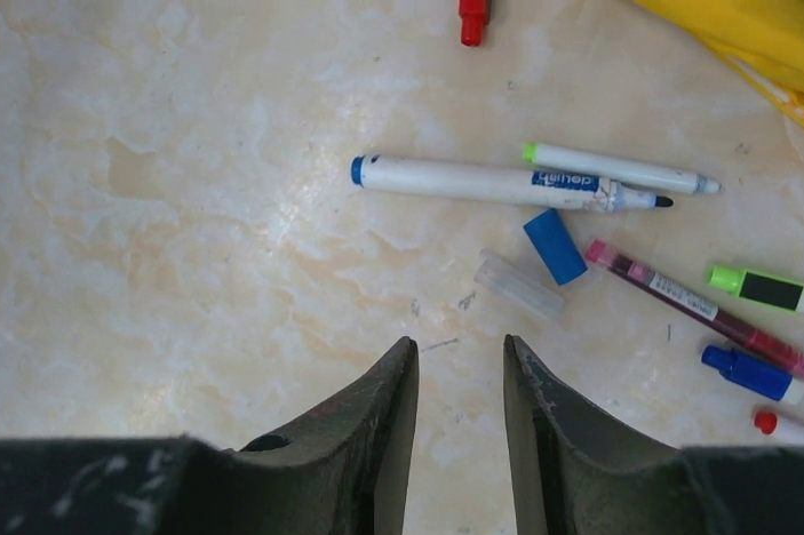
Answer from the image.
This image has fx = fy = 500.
**The maroon pen @ (709, 311) closer than 57 millimetres to the fingertips?**
No.

**distance from fingertips to the blue cap @ (555, 245) (mm)? Tell me briefly.**
78 millimetres.

